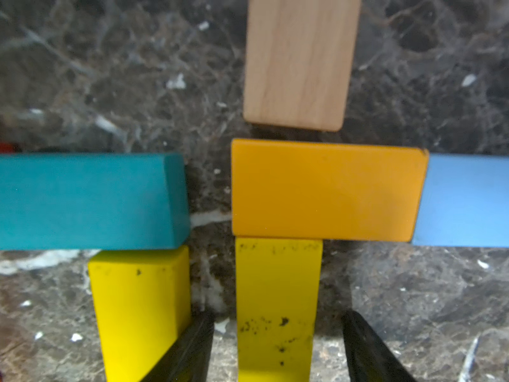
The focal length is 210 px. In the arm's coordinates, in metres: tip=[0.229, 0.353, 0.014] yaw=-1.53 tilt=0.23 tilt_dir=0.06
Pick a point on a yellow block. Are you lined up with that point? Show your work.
Yellow block: at (278, 280)
Going straight down, the gripper lands at: (278, 319)
Gap right in the image ≈ 0.000 m
Gap up in the image ≈ 0.027 m
Image right, in the arm's axes = (cos(yaw), sin(yaw)) = (cos(-1.53), sin(-1.53)) = (0.041, -0.999)
Image up, in the arm's axes = (-sin(yaw), cos(yaw)) = (0.999, 0.041)
Move = gap right × image right + gap up × image up = 0.000 × (0.041, -0.999) + 0.027 × (0.999, 0.041) = (0.027, 0.001) m
New position = tip + move = (0.229, 0.353) + (0.027, 0.001) = (0.256, 0.354) m
Length of the move = √(0.027² + 0.001²) = 0.027 m
Lined up (within 0.02 m)? 0.027 ≥ 0.02, so no
